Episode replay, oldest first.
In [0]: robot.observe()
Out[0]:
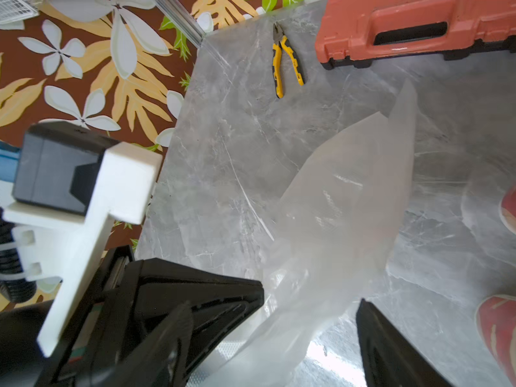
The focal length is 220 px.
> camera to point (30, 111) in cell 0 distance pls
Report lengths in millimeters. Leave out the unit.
451
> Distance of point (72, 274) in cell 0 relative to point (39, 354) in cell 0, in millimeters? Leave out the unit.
47
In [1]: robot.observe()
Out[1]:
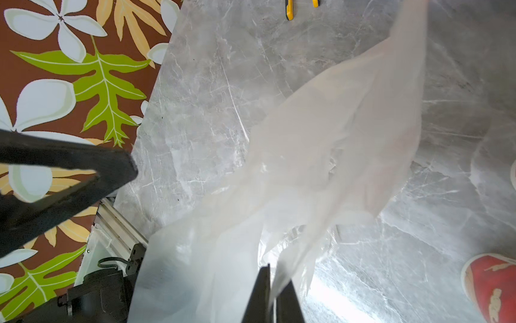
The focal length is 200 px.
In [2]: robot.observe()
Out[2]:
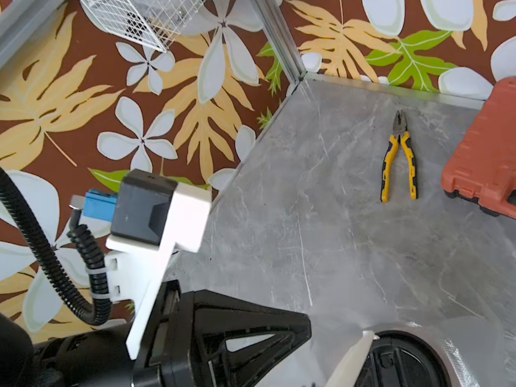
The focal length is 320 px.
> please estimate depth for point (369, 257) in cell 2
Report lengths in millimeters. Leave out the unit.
488
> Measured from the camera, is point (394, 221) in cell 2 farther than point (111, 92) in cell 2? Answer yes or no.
No
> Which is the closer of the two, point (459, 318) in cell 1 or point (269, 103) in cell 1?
point (459, 318) in cell 1
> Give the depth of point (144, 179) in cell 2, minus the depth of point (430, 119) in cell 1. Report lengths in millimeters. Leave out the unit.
-71
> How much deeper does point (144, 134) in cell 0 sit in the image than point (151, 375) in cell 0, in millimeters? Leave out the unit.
553
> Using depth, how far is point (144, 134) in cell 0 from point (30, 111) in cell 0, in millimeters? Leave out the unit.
219
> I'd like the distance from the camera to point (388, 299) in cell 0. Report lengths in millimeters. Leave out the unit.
268
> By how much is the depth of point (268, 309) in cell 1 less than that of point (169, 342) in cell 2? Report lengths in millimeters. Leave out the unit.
109
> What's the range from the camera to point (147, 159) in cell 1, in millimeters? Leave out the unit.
515
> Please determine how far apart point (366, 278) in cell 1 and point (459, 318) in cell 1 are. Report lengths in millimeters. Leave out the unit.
92
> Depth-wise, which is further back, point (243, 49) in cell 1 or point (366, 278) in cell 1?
point (243, 49) in cell 1
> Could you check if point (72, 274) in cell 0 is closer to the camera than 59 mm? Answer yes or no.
No
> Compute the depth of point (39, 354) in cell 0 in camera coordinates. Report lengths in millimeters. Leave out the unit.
108
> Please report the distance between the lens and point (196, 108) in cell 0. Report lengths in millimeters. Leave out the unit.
595
